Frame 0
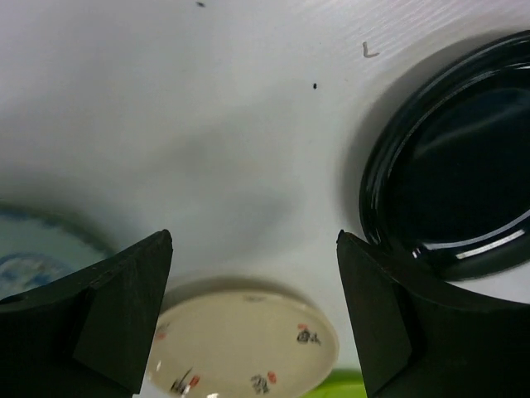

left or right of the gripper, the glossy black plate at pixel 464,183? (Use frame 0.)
Right

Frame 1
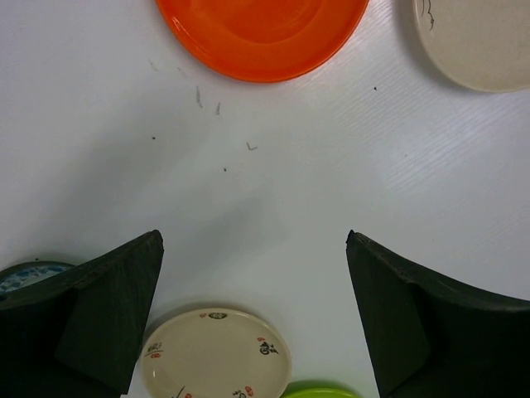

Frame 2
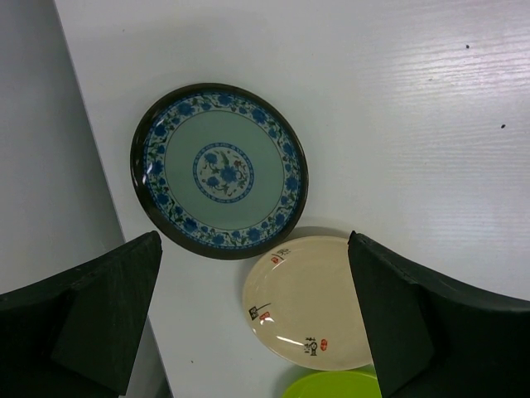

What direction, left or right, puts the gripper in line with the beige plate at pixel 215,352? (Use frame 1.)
Left

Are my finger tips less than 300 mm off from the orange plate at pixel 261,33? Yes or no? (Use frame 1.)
Yes

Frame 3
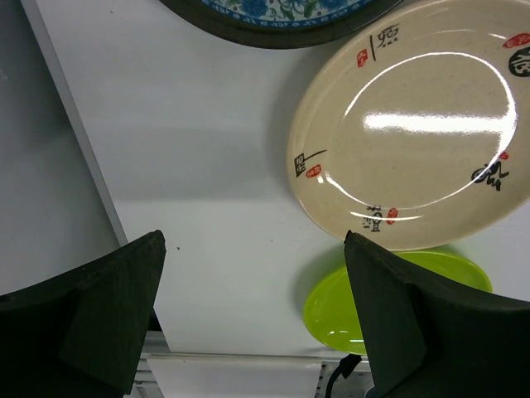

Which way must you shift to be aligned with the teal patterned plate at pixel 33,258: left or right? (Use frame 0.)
Left

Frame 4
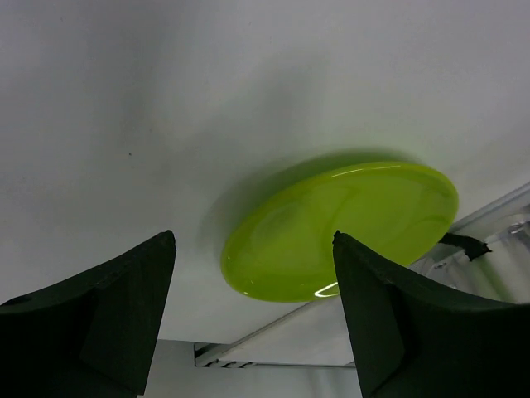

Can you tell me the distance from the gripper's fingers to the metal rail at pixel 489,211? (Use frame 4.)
About 195 mm

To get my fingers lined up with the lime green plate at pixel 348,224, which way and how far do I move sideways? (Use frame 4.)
Right 59 mm

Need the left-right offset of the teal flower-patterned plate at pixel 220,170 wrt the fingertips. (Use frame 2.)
Left 33 mm

